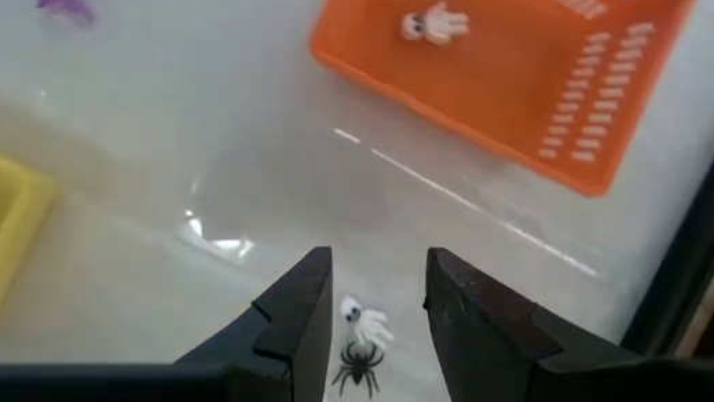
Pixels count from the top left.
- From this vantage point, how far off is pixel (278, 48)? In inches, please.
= 9.3
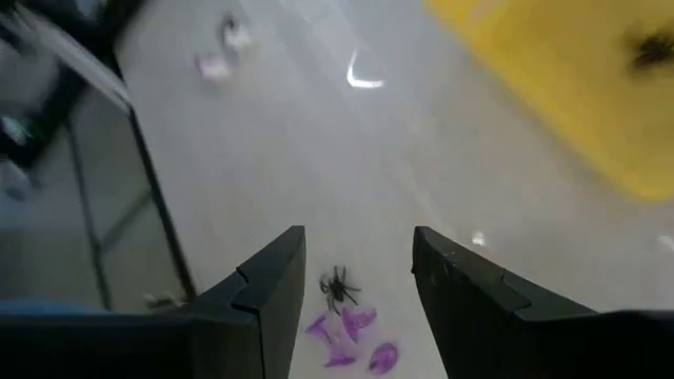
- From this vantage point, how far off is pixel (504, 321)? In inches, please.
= 2.4
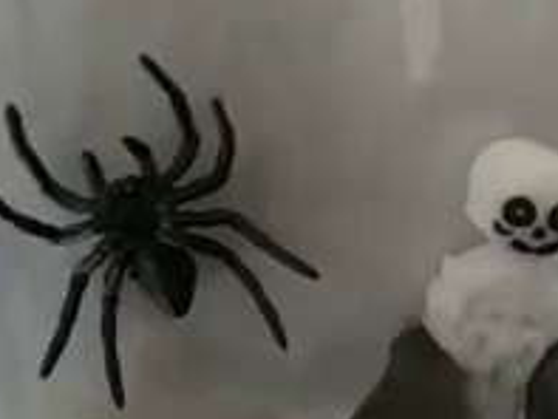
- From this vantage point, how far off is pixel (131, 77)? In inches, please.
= 3.7
